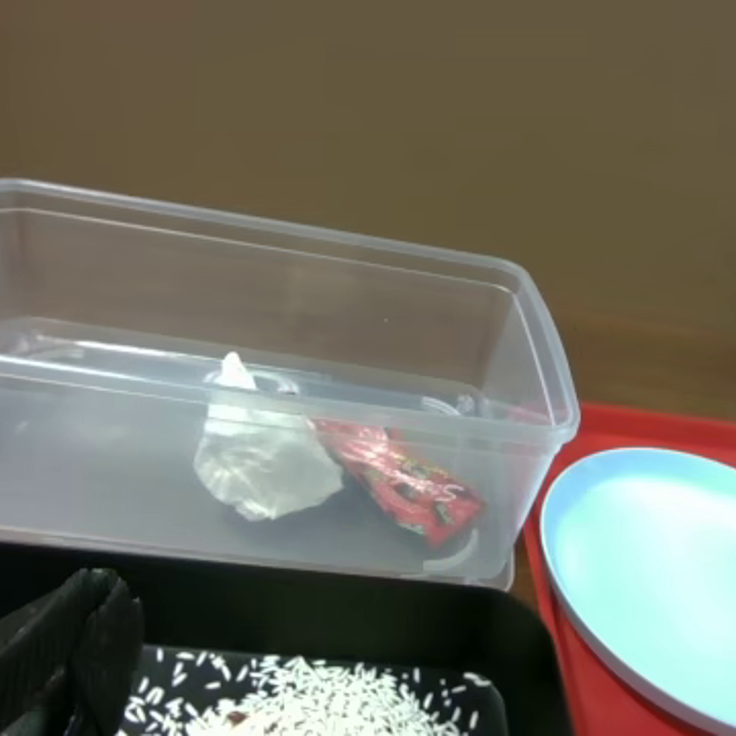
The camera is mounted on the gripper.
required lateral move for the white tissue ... Left
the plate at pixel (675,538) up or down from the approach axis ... Down
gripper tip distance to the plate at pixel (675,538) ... 31cm
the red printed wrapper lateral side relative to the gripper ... Left
